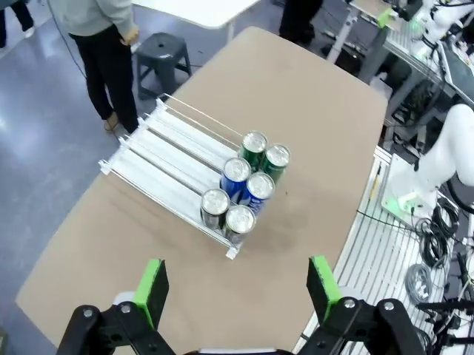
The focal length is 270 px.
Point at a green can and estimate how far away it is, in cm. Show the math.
Pixel: (275, 160)
Edges: (264, 156), (286, 167)
Size in the image = √((286 - 264)² + (167 - 156)²) = 25 px
Physical size ≈ 4.6 cm
Depth = focal length · physical size / size in the image = 270 · 4.6 / 25 = 49.7 cm
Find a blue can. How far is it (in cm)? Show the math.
Pixel: (235, 173)
Edges: (221, 173), (245, 183)
Size in the image = √((245 - 221)² + (183 - 173)²) = 26 px
Physical size ≈ 4.8 cm
Depth = focal length · physical size / size in the image = 270 · 4.8 / 26 = 49.8 cm
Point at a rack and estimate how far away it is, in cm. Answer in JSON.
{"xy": [172, 160], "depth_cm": 63.6}
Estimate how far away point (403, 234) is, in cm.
79.3
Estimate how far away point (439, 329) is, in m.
0.635
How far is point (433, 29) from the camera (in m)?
1.136
